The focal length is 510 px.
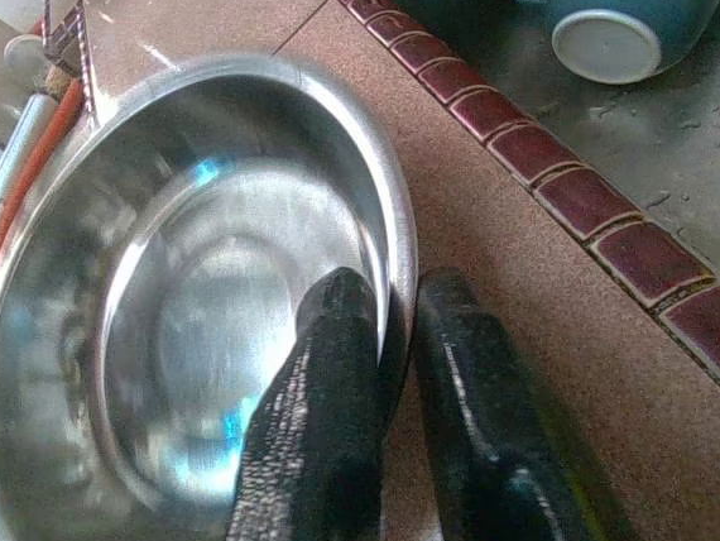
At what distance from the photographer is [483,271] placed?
12.5 centimetres

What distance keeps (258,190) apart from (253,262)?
0.024 meters

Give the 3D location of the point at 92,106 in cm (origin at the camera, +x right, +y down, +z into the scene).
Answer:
(-17.8, -10.9, 33.1)

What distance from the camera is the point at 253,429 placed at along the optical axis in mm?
63

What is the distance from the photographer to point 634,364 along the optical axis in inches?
3.86

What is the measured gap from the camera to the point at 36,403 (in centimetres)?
16.5

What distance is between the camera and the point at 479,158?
0.463 ft

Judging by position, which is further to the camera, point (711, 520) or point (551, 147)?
point (551, 147)

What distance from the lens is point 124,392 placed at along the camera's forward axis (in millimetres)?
169

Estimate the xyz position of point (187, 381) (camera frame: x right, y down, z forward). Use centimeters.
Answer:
(-5.5, 3.5, 16.0)

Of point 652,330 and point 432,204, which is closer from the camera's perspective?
point 652,330

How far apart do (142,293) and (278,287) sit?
62 millimetres

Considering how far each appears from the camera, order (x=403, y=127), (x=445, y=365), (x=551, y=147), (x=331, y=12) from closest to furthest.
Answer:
(x=445, y=365) → (x=551, y=147) → (x=403, y=127) → (x=331, y=12)

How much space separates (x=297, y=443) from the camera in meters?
0.060

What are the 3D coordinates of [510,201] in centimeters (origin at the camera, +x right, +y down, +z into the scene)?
(3.9, -1.8, 12.9)

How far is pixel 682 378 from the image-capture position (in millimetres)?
93

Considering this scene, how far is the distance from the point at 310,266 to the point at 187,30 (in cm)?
21.2

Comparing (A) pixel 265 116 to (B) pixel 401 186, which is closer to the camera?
(B) pixel 401 186

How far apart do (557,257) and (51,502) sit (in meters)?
0.154

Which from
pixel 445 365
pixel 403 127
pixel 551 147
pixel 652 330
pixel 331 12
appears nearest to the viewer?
pixel 445 365

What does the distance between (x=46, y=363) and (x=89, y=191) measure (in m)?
0.061

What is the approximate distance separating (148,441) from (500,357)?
0.131 m

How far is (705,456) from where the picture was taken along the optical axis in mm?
86
